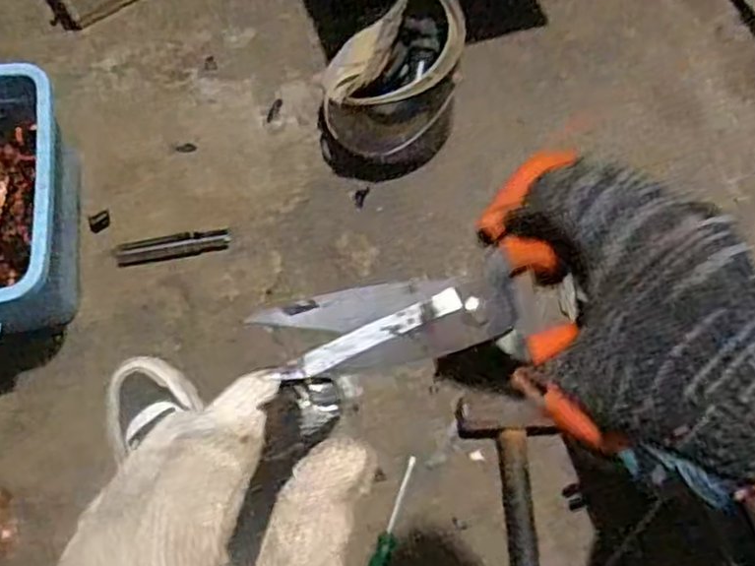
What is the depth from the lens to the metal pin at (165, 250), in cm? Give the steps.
Edges: (112, 257), (231, 237)
True size across the view: about 13.7 cm
Size in the image = sqrt((231 - 112)^2 + (257 - 237)^2) = 121 px
Focal length: about 740 px
Depth = focal length * true size / size in the image = 740 * 13.7 / 121 = 83.8 cm
